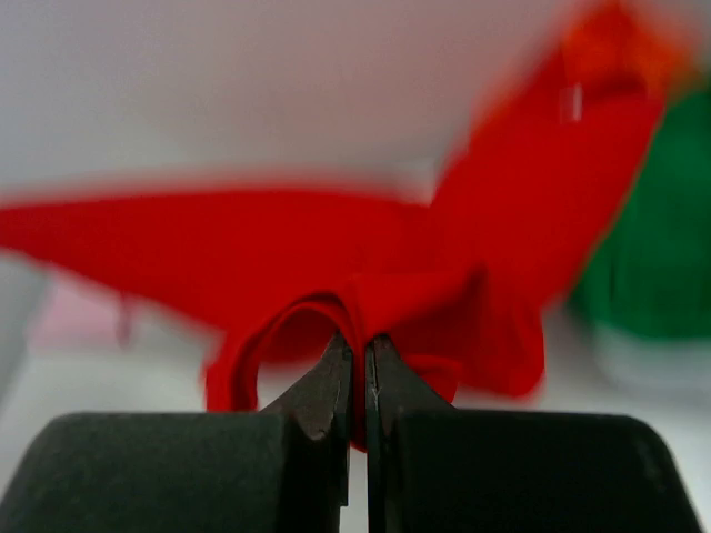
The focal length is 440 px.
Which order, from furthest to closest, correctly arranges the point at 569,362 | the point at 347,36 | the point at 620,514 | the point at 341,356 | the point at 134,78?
the point at 134,78, the point at 347,36, the point at 569,362, the point at 341,356, the point at 620,514

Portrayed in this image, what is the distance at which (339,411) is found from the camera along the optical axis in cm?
8.0

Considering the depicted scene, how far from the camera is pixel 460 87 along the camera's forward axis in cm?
53.4

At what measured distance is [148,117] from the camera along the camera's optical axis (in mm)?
641

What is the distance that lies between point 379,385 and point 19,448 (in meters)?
0.835

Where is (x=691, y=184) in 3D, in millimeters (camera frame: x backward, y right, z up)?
(-380, 291, 74)

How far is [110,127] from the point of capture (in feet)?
2.194

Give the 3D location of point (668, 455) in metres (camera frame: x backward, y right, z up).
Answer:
(-0.033, 0.023, -0.014)

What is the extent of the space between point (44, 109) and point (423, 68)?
571mm

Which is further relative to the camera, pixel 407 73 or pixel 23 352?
pixel 23 352

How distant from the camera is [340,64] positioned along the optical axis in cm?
53.2

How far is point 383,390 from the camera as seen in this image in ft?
0.298

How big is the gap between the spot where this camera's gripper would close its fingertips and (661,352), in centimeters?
30.1

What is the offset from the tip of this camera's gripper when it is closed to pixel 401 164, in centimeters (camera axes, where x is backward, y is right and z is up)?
(-50.4, 6.3, 17.9)

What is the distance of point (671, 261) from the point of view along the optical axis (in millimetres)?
369

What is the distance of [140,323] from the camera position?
71.8 cm

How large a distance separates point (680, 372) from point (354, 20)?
0.459m

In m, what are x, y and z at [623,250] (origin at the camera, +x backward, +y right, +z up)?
(-0.379, 0.230, 0.017)

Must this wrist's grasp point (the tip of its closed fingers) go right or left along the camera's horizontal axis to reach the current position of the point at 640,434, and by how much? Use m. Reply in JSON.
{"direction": "right", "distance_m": 0.023}

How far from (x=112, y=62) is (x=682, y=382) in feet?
2.331

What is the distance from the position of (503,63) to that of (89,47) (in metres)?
0.520

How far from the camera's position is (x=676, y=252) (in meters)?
0.370

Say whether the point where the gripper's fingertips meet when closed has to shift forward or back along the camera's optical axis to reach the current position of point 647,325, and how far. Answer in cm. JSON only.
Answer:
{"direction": "forward", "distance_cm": 20.2}

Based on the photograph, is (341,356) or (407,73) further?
(407,73)

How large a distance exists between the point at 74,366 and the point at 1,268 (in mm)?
301

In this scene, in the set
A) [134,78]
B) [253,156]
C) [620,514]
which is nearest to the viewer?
[620,514]
